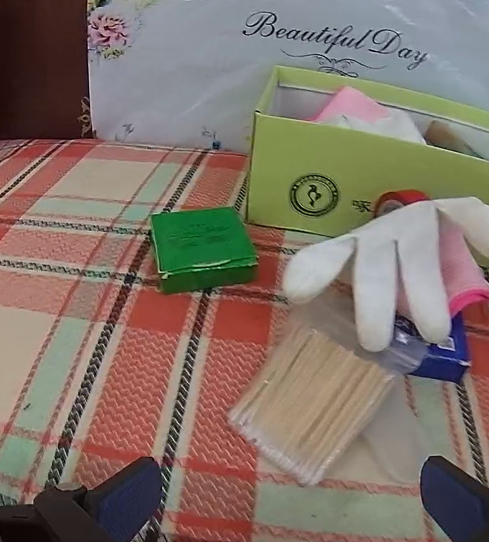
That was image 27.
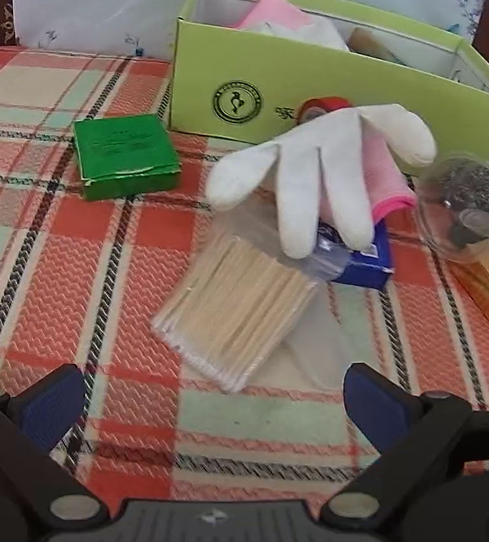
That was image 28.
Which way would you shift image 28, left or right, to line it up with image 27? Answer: Right
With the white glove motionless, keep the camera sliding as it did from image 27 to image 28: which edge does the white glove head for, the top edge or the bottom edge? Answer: The top edge
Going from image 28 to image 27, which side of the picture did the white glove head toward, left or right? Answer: Right
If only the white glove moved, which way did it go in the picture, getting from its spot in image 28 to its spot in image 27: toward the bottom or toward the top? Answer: Toward the bottom
